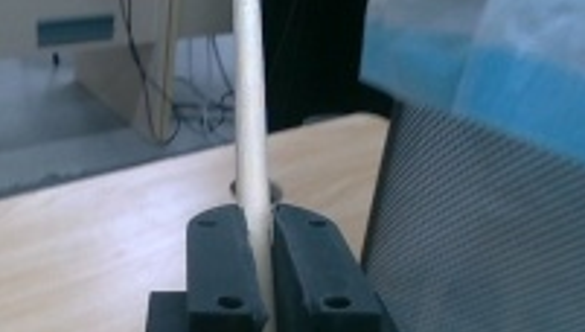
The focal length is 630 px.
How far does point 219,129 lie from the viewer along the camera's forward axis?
2.023 meters

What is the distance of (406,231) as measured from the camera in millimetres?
321

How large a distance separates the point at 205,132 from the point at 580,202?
5.863 ft

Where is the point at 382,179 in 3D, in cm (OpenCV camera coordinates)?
(4.6, 0.8, 34.4)

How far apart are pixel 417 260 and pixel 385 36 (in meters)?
0.107

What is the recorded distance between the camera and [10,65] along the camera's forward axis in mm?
2212

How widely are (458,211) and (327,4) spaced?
1380 millimetres

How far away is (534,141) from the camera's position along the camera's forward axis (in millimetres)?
218

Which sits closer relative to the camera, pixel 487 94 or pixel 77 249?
pixel 487 94

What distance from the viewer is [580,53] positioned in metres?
0.211

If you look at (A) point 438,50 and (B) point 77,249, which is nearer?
(A) point 438,50

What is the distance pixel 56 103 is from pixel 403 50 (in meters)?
1.924

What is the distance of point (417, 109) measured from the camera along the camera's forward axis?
29.9cm

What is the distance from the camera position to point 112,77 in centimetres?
197.6

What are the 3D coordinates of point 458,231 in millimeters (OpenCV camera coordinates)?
(72, 30, 293)

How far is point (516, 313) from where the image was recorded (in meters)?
0.286
